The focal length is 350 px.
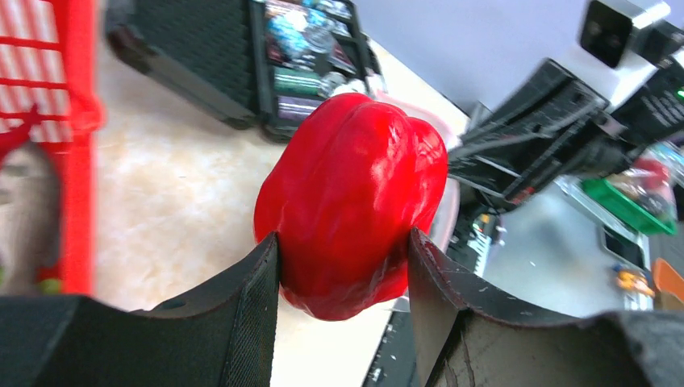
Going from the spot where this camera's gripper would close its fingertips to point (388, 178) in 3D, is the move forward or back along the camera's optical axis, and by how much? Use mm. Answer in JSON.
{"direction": "back", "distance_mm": 24}

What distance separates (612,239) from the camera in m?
0.843

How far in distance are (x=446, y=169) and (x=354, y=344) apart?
0.402 metres

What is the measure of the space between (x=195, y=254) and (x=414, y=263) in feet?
1.283

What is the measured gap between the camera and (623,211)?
0.870m

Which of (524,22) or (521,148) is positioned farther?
(524,22)

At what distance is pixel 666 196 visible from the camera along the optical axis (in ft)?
2.806

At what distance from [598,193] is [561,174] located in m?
0.746

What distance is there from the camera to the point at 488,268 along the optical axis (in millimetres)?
644

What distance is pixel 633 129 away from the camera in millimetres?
287

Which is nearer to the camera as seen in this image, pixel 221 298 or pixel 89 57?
pixel 221 298

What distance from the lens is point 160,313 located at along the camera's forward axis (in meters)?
0.066

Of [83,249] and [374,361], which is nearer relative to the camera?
[83,249]

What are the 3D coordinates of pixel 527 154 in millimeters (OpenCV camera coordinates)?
(142, -31, 274)

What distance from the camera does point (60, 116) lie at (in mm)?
378

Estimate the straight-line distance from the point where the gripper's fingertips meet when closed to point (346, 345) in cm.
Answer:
38.1

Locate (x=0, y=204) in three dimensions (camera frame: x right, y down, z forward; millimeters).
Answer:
(-334, 10, 332)

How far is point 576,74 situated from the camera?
254 mm

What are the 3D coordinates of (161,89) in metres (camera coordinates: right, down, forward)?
(-0.278, -0.156, 0.517)

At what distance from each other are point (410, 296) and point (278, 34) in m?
0.551

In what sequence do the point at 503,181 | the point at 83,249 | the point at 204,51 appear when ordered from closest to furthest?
the point at 83,249 → the point at 503,181 → the point at 204,51

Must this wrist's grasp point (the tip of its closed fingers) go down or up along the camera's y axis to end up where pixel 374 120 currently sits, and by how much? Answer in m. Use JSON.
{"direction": "up", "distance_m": 0.046}

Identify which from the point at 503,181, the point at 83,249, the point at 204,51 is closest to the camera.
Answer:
the point at 83,249

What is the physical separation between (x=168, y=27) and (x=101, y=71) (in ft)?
0.532

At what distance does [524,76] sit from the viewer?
2.453ft

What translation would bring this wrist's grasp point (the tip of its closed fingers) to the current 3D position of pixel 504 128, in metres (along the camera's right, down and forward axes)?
(0.119, -0.069, 0.115)

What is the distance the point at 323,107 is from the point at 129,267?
0.382 m
